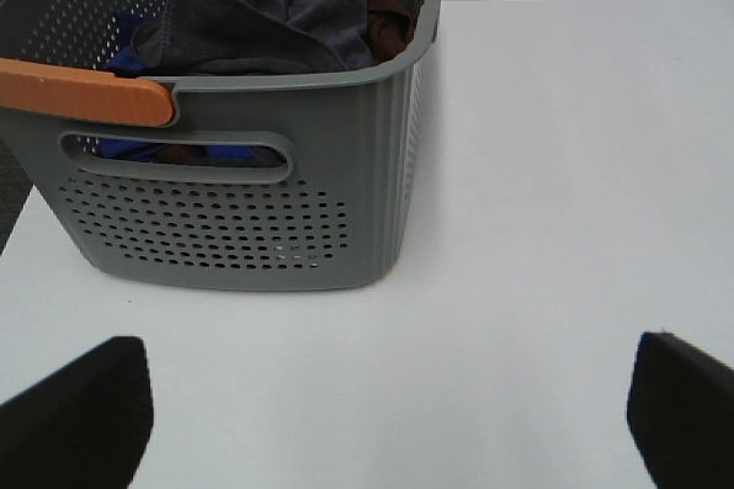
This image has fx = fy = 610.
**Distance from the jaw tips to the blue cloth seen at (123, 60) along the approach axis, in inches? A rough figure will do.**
Roughly 15 in

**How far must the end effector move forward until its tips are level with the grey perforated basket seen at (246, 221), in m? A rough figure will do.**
Roughly 0.24 m

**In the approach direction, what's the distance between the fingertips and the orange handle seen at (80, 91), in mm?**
Roughly 183 mm

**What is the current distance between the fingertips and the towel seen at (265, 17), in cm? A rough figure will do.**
Roughly 35 cm

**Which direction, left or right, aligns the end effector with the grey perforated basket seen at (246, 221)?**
Left

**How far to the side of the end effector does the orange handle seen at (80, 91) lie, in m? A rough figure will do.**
0.14 m to the left

